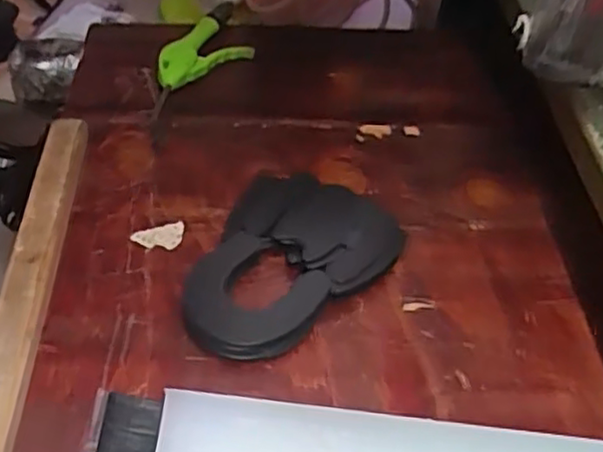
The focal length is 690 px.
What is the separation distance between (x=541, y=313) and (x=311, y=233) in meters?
0.18

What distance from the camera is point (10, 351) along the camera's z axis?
1.510ft

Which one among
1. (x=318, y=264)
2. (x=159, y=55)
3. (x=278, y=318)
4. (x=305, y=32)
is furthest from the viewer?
(x=305, y=32)

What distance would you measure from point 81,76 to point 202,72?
0.487 feet

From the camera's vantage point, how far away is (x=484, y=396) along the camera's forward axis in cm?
51.1

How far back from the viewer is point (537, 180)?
66.5 centimetres

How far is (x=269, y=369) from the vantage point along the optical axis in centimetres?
50.1

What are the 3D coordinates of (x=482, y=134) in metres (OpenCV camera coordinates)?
(0.177, -0.091, 0.740)

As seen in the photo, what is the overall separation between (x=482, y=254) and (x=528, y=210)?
2.89 inches

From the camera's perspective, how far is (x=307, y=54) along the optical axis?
822mm

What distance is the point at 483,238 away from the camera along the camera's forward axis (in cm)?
61.9

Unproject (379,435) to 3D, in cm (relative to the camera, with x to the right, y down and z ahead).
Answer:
(4.7, 12.9, 43.6)

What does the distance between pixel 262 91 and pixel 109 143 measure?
199mm

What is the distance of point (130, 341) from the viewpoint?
1.641 feet

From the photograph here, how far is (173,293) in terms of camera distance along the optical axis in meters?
0.54

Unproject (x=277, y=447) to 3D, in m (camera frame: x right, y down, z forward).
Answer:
(-0.015, 0.135, 0.420)

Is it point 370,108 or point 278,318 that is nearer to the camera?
point 278,318

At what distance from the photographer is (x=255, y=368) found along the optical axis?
50.0 centimetres

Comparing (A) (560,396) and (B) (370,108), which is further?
(B) (370,108)

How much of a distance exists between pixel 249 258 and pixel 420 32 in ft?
1.48

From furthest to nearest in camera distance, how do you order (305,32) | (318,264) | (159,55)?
(305,32) > (159,55) > (318,264)

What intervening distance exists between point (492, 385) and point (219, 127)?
349mm

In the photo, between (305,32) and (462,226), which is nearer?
(462,226)
